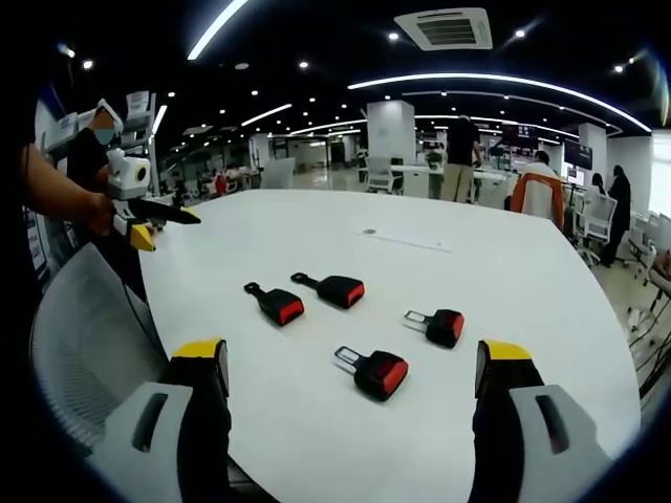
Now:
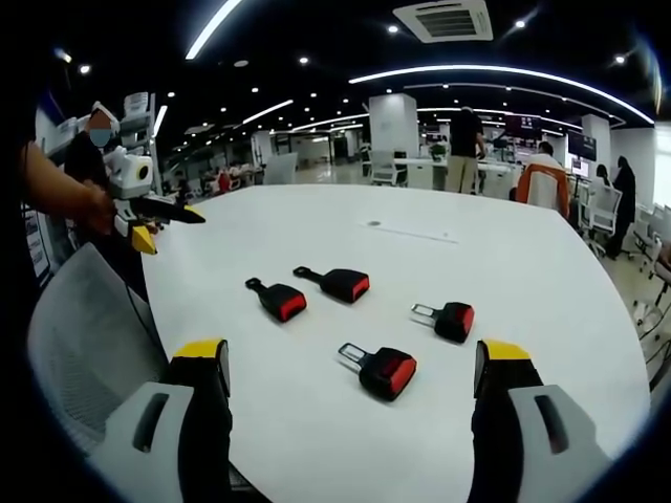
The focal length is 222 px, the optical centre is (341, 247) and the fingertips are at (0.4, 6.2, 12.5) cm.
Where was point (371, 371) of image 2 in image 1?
[365, 373]
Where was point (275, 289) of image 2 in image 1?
[273, 294]
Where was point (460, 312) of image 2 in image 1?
[450, 319]
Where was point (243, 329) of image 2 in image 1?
[242, 332]
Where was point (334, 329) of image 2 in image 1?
[331, 333]
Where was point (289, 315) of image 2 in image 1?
[288, 320]
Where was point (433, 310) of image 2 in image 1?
[425, 317]
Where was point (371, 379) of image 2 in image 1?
[365, 380]
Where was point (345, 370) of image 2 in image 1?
[341, 372]
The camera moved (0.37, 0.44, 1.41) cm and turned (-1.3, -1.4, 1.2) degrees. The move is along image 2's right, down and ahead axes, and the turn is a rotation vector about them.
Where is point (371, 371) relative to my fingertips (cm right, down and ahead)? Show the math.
Match in image 1: (365, 373)
Lens distortion: too large to triangulate
Estimated depth: about 19.3 cm
Right of the camera: about 3.0 cm
Down from the camera: about 12.3 cm
Offset = (right, down, depth) - fingertips = (3.0, 12.3, 19.3) - (0.4, 6.2, 12.5) = (2.6, 6.1, 6.8) cm
Would closing now pinch that exact spot? no
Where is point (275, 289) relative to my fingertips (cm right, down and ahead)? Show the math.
Match in image 1: (273, 294)
Lens distortion: small
Corrected for the turn = (273, 294) rotated by (1.3, 1.4, -1.2) degrees = (280, 290)
Shift in x = 280 - 275 = 5 px, too small to triangulate
Estimated depth: about 33.8 cm
Right of the camera: about -10.6 cm
Down from the camera: about 6.7 cm
Offset = (right, down, depth) - fingertips = (-10.6, 6.7, 33.8) - (0.4, 6.2, 12.5) = (-11.0, 0.5, 21.3) cm
Would closing now pinch that exact spot? no
